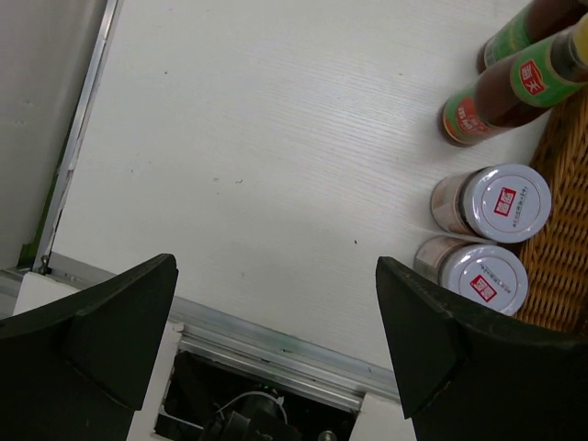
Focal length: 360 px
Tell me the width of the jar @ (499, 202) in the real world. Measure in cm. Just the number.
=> 5.4
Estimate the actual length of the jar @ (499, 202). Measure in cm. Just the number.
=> 10.1
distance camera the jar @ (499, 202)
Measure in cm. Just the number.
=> 27.1
